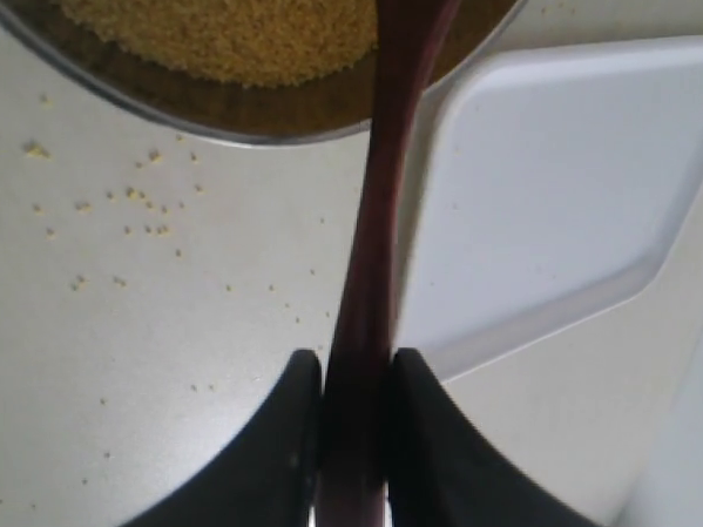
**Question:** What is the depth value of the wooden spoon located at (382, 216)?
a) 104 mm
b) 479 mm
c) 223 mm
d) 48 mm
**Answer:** a)

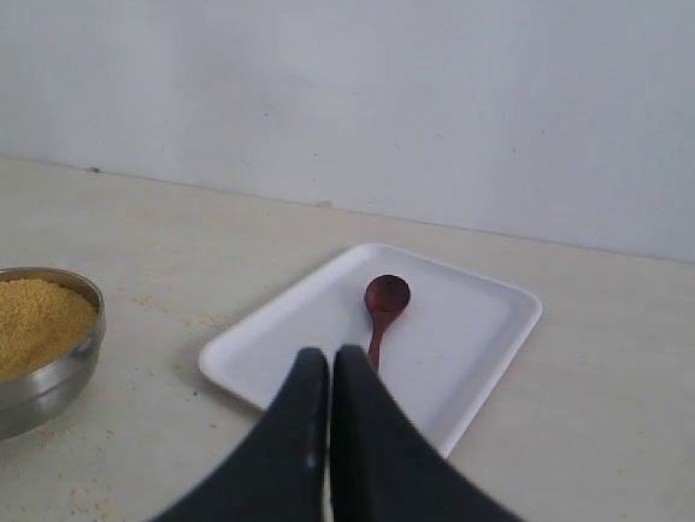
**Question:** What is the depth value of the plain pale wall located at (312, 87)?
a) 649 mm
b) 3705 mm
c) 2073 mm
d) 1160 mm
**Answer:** a)

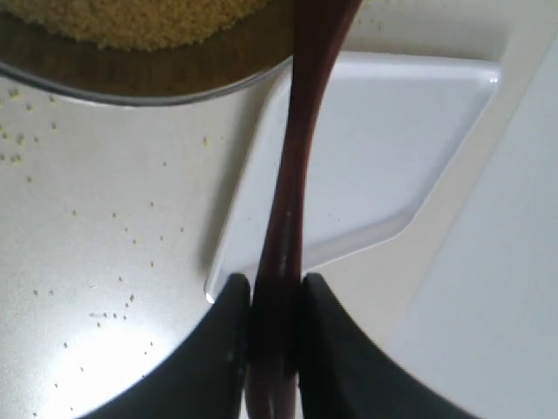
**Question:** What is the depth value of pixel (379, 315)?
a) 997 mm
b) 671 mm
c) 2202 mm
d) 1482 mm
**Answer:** b)

